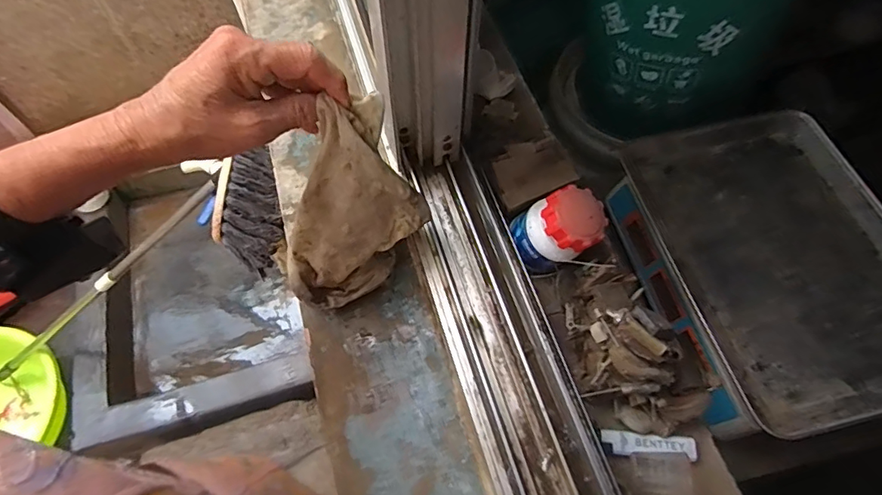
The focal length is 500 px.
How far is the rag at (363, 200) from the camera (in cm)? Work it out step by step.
Edge pixels: (377, 93), (322, 308)
Actual size ≈ 18.0 cm
Size in pixels = √((377 - 322)² + (308 - 93)²) = 222 px
Distance = focal length · actual size / size in pixels = 500 · 18.0 / 222 = 40.5 cm
